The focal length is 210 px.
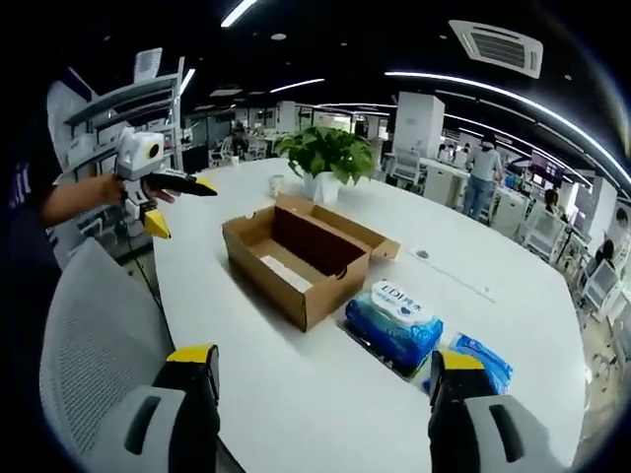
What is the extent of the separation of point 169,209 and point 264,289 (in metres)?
0.75

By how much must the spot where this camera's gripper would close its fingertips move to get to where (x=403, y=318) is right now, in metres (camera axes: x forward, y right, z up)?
(0.137, 0.098, -0.035)

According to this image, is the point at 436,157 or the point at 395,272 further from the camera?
the point at 436,157

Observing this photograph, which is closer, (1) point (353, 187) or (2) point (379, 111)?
(1) point (353, 187)

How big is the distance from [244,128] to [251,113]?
2.749 ft

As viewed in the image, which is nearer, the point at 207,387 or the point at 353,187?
the point at 207,387

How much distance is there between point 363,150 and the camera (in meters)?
0.69

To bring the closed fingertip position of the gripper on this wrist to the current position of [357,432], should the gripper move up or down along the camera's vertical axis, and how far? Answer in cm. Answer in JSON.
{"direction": "down", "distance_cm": 16.8}

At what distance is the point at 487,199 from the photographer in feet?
6.73

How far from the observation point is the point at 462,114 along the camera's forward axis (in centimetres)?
415.5

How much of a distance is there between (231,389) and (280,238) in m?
0.39

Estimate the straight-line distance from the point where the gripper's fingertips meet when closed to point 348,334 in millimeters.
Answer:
209

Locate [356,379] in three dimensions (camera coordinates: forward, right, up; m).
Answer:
(0.255, 0.045, -0.179)

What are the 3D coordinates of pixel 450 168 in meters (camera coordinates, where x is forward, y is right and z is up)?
(2.781, 2.060, 1.401)

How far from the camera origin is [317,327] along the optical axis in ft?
1.09

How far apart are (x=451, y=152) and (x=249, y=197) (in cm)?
575.5

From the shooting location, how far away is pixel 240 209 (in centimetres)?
72.3

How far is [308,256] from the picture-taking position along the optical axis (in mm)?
480

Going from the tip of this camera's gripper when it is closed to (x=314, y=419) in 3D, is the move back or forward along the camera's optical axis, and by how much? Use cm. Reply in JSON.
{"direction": "forward", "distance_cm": 7.5}

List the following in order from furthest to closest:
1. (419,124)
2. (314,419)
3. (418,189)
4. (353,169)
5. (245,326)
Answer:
(419,124), (418,189), (353,169), (245,326), (314,419)

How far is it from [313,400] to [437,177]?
330.7 cm

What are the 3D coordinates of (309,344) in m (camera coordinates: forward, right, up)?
(0.302, -0.024, -0.141)

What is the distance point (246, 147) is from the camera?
18.188 feet

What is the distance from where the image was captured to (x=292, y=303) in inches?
11.96

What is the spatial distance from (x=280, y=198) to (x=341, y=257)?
0.808ft

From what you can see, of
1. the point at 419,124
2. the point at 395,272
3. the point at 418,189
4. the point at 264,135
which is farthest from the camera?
the point at 264,135

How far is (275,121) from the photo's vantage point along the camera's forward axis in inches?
234.02
